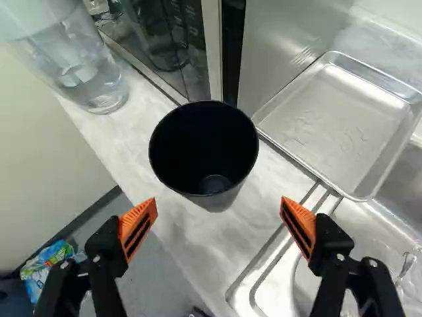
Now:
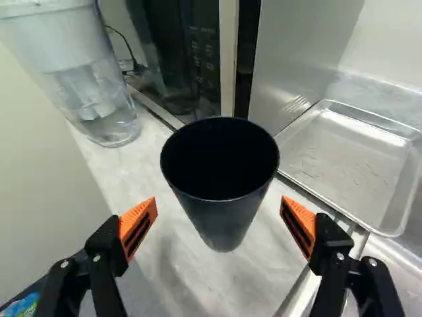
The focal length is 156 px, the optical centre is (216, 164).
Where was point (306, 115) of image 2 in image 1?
[308, 71]
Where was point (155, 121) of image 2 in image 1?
[142, 81]
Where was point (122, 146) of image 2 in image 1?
[113, 113]
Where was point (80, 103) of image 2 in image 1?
[57, 67]
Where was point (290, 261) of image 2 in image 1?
[271, 218]
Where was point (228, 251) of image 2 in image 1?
[219, 212]
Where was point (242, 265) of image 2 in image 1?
[231, 222]
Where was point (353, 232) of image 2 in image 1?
[330, 195]
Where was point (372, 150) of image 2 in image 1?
[368, 113]
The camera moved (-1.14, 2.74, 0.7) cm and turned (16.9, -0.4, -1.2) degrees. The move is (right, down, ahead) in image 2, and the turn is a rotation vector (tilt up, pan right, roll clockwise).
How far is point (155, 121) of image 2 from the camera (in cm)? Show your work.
Match in image 1: (142, 81)
Lens distortion: small
Corrected for the turn = (142, 81) rotated by (-16.9, 0.4, 1.2) degrees = (152, 132)
Shift in y = 132 - 121 = 11 px
Pixels from centre = 132 - 164 = -32 px
Depth = (focal length * move down - pixels from centre * move ahead) / shift = (156 * 2.74 - (-32) * 0.7) / 11 = (427.44 - (-22.4)) / 11 = 449.84 / 11 = 40.9 cm
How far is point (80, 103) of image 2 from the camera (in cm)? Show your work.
Match in image 1: (57, 67)
Lens distortion: too large to triangulate
Depth ≈ 28.4 cm
